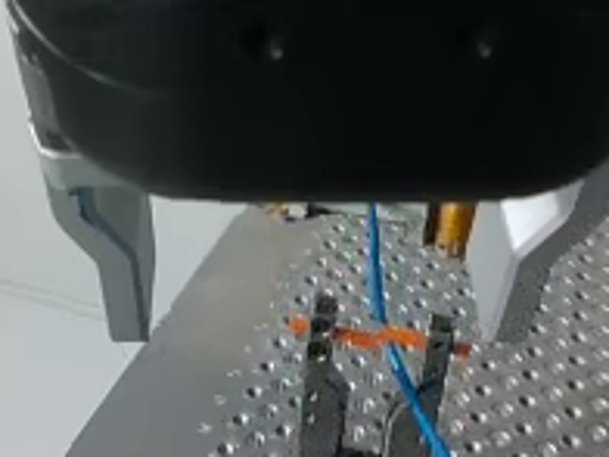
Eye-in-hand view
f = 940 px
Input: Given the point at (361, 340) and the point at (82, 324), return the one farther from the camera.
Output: Depth comparison of the point at (361, 340) and the point at (82, 324): the farther is the point at (82, 324).
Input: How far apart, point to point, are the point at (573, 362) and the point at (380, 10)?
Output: The segment joining the point at (573, 362) and the point at (380, 10) has a length of 0.427 m.
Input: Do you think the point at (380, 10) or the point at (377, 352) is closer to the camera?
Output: Of the point at (380, 10) and the point at (377, 352), the lower depth value goes to the point at (380, 10).
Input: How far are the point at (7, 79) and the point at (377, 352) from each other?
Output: The distance of the point at (7, 79) from the point at (377, 352) is about 1.099 m.
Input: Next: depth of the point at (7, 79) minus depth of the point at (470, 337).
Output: Depth-wise, the point at (7, 79) exceeds the point at (470, 337) by 0.927 m.
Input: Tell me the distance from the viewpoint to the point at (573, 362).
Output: The camera's distance to the point at (573, 362) comes out to 0.476 m.
